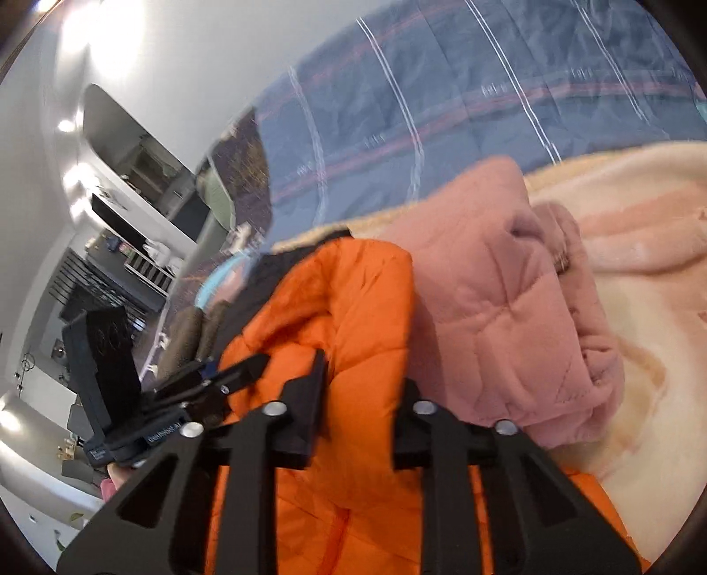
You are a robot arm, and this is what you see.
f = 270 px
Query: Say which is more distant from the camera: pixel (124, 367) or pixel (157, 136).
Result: Pixel (157, 136) is farther.
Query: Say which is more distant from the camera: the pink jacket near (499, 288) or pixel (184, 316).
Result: Pixel (184, 316) is farther.
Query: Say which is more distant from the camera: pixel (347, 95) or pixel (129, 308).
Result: Pixel (129, 308) is farther.
